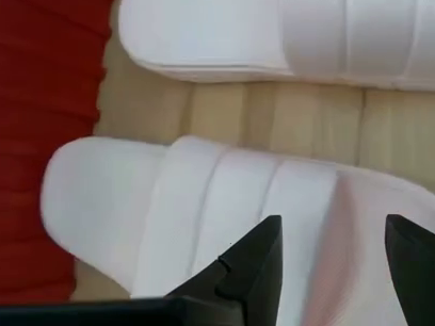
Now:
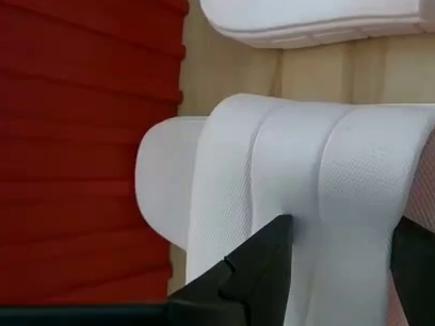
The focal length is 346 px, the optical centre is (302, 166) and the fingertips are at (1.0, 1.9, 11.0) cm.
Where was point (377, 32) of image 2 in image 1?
[268, 78]
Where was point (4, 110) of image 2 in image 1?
out of view
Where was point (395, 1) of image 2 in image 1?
[274, 58]
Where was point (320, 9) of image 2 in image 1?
[220, 55]
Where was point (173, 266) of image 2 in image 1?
[77, 280]
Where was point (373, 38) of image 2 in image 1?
[266, 82]
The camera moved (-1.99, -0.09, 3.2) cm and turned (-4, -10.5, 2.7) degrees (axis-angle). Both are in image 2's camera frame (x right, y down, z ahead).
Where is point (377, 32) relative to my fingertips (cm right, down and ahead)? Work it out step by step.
Same point in image 1: (268, 78)
Lens distortion: small
With the camera's turn undone = (268, 78) rotated by (4, 10.5, -2.7) degrees = (327, 52)
Disparity in x = 327 - 377 = -50 px
Pixels from centre = 327 - 302 = 25 px
Depth = (focal length * move right - pixels from centre * move ahead) / disparity = (346 * (-1.99) - 25 * 3.2) / (-50) = (-688.54 - 80) / (-50) = -768.54 / (-50) = 15.4 cm
Right of the camera = (x - centre x) * depth / focal length = (377 - 302) * 15.4 / 346 = 3.3 cm
Down from the camera = (y - centre y) * depth / focal length = (32 - 166) * 15.4 / 346 = -6.0 cm
Offset = (right, down, depth) - fingertips = (3.3, -6.0, 15.4) - (1.0, 1.9, 11.0) = (2.3, -7.9, 4.4) cm
Between the fingers? no
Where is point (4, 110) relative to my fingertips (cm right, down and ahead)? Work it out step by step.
Same point in image 1: out of view, so can't triangulate
Depth by eye: about 15.2 cm
Right of the camera: about -13.3 cm
Down from the camera: about -2.5 cm
Offset = (right, down, depth) - fingertips = (-13.3, -2.5, 15.2) - (1.0, 1.9, 11.0) = (-14.3, -4.4, 4.2) cm
Between the fingers? no
